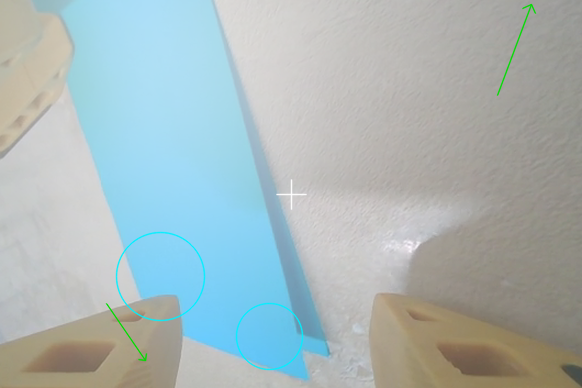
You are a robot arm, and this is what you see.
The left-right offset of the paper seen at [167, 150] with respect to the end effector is 36mm to the left.
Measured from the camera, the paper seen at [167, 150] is 140mm away.
